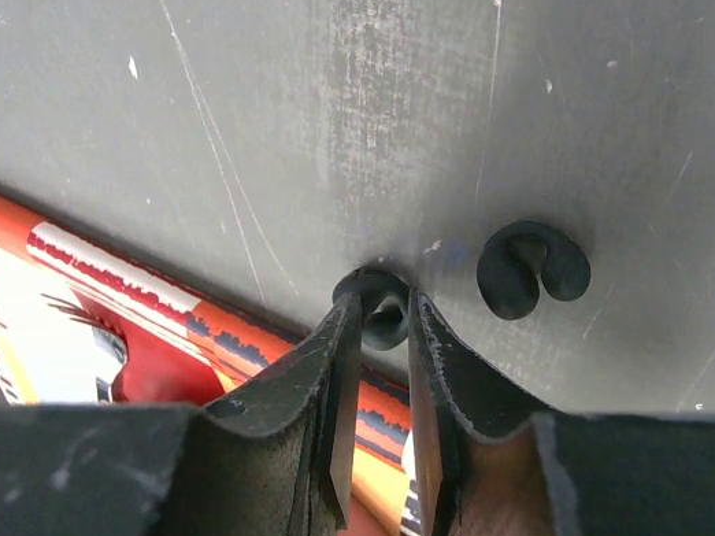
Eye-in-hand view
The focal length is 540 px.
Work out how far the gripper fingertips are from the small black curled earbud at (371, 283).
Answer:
About 9 millimeters.
